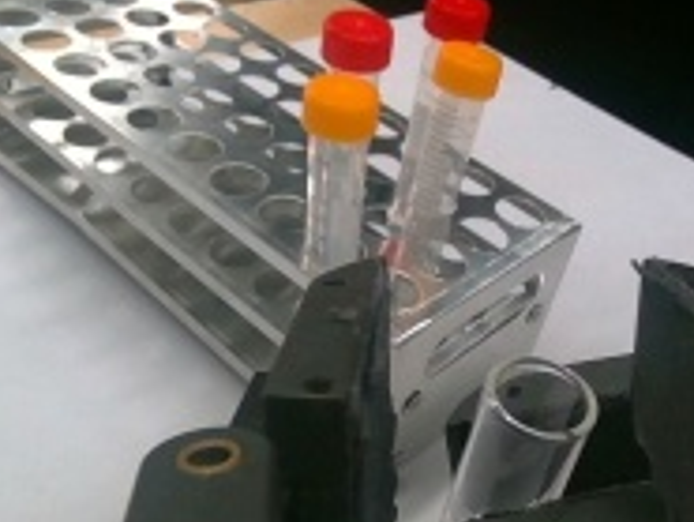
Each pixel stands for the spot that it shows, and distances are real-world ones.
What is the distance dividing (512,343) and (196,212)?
125 mm

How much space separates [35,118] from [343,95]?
18.1 centimetres

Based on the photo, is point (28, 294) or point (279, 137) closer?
point (279, 137)

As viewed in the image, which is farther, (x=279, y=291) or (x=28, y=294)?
(x=28, y=294)

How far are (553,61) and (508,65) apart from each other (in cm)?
74.8

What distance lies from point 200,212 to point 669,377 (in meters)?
0.232

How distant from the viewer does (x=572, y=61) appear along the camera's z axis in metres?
1.236

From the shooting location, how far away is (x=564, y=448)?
123 millimetres

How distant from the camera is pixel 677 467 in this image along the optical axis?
0.286 ft

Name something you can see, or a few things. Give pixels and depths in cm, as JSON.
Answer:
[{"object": "metal rack", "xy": [178, 148], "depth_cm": 29.3}]

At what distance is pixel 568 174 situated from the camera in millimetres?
464

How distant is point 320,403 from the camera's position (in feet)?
0.254

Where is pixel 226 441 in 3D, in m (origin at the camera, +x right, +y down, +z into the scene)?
(-0.011, 0.017, 0.076)

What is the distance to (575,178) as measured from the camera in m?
0.460

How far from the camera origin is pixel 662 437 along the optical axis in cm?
9.4

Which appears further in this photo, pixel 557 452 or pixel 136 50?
pixel 136 50

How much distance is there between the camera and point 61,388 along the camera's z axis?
29.6 centimetres

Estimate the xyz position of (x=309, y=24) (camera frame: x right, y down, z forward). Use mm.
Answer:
(-25, -173, 619)
